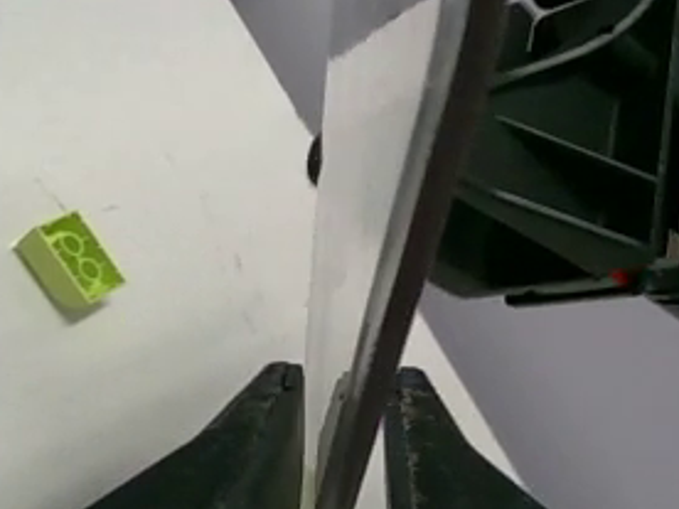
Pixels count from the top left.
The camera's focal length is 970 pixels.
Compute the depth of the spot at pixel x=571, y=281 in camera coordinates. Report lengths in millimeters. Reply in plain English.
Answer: Roughly 274 mm.
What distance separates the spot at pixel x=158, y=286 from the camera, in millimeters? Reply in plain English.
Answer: Depth: 567 mm.
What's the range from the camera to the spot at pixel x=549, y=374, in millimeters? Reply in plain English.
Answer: I'd estimate 788 mm.
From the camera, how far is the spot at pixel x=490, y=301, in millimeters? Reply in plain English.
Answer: Maybe 802 mm.
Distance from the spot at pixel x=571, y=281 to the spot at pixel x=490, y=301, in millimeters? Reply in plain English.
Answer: I get 532 mm.
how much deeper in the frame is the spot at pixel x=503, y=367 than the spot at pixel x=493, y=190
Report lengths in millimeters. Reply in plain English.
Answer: Something like 578 mm.
